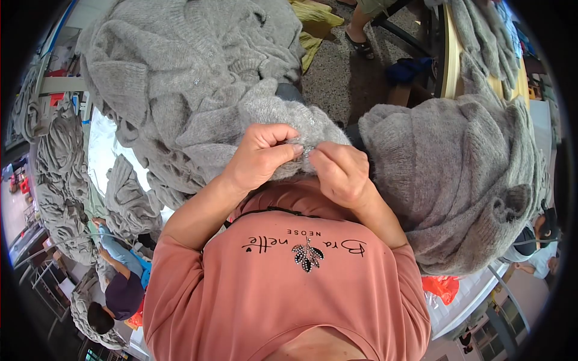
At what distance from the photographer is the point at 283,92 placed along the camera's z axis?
1.418ft

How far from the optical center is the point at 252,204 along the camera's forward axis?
341 mm

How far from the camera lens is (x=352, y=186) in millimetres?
193

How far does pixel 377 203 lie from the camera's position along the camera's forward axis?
25.8cm

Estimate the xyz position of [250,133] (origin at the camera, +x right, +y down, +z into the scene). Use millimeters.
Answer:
(-40, -58, 204)

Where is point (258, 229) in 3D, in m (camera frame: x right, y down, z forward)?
(-0.033, 0.055, 0.224)

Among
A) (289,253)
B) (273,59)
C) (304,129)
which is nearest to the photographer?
(289,253)

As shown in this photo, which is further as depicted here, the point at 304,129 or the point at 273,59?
the point at 273,59

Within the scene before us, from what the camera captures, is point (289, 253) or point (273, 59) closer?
point (289, 253)

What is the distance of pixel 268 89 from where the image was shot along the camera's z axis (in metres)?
0.39

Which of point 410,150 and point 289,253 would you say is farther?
point 410,150

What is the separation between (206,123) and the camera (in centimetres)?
34.7

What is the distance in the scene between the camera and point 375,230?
0.26 m

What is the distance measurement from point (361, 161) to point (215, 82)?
0.34 m

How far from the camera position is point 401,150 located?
0.29 m

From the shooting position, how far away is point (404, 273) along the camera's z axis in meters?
0.22

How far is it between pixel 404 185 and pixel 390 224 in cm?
8.2

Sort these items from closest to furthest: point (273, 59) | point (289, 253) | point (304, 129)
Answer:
point (289, 253)
point (304, 129)
point (273, 59)

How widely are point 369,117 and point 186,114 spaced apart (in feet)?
1.52

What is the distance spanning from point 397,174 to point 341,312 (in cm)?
26.0

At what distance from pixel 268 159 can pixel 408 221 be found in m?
0.33

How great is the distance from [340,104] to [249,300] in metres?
1.00

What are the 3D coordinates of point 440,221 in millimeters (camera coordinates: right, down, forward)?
(284, 67, 246)
